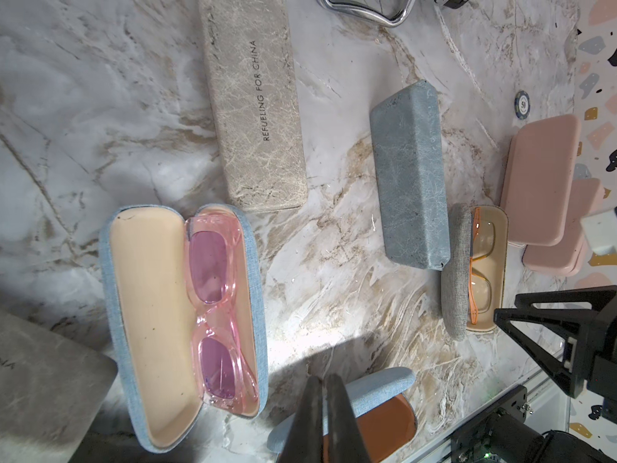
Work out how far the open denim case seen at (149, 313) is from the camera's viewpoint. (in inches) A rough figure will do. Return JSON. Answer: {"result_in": 8}
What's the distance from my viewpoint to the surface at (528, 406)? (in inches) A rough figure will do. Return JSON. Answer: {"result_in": 17}
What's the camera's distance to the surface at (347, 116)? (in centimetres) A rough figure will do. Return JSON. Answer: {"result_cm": 27}
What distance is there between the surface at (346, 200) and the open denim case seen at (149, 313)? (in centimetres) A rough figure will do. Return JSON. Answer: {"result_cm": 19}
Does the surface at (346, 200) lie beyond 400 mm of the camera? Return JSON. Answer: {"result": false}
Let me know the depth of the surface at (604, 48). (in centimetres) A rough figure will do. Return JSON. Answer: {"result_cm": 45}
